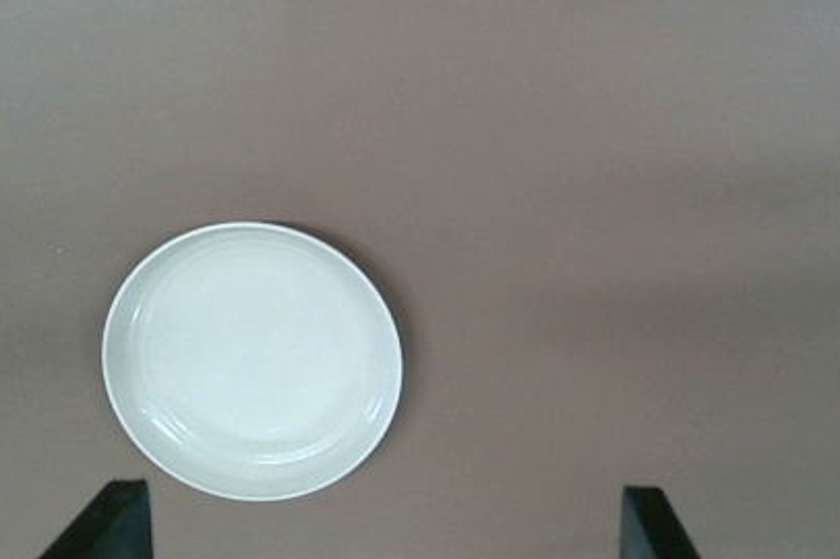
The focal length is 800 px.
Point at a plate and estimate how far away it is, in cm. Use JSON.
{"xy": [249, 348], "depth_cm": 55.1}
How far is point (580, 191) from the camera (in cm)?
53.4
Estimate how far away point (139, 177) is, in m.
0.528
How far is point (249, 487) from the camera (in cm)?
56.2
